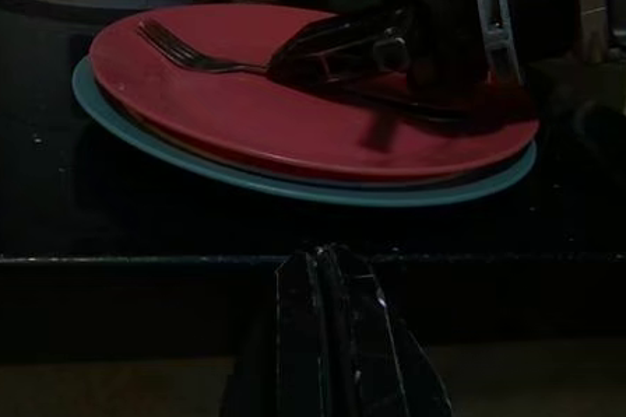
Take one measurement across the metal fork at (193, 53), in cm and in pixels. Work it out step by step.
Real size ≈ 5.9 cm
Edge pixels: (137, 30), (236, 72)
Apparent size = √((236 - 137)² + (72 - 30)²) = 108 px
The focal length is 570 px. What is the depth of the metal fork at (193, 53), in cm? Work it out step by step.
Distance = focal length · real size / apparent size = 570 · 5.9 / 108 = 31.1 cm
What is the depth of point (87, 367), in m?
0.225
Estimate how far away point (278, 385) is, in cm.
7.3
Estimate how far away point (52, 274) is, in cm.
18.2
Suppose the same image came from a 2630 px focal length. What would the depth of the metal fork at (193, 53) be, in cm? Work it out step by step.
Distance = focal length · real size / apparent size = 2630 · 5.9 / 108 = 143.7 cm
